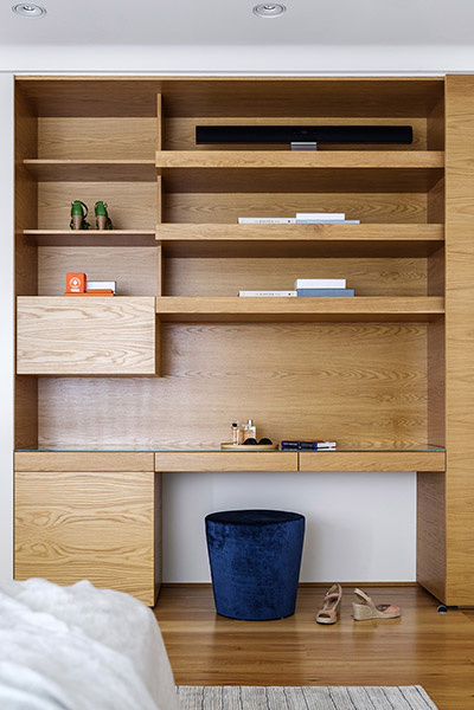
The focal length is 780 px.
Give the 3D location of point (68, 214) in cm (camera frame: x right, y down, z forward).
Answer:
(-84, -70, 389)

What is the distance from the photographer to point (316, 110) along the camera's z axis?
12.6 feet

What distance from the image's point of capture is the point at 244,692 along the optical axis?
2432mm

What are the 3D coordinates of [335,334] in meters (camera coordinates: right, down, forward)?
(0.49, -0.10, 3.91)

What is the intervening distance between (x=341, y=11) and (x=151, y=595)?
2586 mm

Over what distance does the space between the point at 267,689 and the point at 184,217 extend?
229 centimetres

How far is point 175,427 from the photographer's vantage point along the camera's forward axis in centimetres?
388

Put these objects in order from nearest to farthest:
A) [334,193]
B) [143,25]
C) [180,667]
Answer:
[180,667], [143,25], [334,193]

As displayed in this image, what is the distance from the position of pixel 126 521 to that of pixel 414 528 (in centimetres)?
147

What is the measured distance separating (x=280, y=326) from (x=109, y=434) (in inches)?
39.6

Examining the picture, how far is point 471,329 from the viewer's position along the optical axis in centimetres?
351

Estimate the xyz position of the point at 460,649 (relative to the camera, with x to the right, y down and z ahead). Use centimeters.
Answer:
(82, 109, 288)

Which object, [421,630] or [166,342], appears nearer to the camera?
[421,630]

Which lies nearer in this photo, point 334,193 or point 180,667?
point 180,667

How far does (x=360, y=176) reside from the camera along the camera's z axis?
3666mm

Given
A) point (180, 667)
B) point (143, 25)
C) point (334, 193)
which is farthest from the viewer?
point (334, 193)

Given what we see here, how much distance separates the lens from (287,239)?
3.53 metres

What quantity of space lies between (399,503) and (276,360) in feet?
3.12

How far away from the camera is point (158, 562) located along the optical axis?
12.0ft

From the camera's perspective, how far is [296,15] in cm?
324

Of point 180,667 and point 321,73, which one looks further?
point 321,73

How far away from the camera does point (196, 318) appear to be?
3771mm

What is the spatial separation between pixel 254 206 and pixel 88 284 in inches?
36.2
